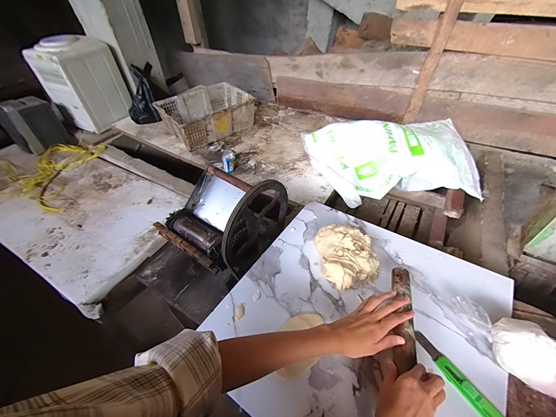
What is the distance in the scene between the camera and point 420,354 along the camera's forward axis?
0.448 metres

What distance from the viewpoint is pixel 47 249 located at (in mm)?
961

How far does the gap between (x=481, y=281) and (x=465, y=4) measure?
1.190 m

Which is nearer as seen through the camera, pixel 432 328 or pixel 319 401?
pixel 319 401

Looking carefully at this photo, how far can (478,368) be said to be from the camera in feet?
1.433

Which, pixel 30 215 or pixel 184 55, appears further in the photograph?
pixel 184 55

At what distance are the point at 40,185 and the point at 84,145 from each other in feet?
1.387

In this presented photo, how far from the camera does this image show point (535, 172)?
1246 mm

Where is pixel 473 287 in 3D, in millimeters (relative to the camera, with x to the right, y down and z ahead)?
(407, 164, 531)

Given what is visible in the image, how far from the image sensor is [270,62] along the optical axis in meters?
1.589

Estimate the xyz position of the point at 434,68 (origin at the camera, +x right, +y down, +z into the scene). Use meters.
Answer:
(0.761, -0.683, 1.243)

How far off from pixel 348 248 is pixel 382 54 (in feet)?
3.986

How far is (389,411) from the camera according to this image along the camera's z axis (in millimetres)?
338

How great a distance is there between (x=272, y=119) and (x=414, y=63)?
801 millimetres

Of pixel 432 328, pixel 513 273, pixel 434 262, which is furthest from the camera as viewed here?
pixel 513 273

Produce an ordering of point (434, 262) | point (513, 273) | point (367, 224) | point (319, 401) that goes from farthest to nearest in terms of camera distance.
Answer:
point (513, 273) > point (367, 224) > point (434, 262) > point (319, 401)

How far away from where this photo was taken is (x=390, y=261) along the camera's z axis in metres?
0.598

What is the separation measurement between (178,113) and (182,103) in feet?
0.205

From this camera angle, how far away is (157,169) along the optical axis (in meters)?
1.279

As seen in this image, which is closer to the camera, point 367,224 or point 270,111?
point 367,224

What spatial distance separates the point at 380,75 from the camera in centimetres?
136.7

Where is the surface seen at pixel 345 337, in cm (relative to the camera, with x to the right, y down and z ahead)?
(10.6, 20.4, 40.4)

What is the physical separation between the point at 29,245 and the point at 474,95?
2.012 metres
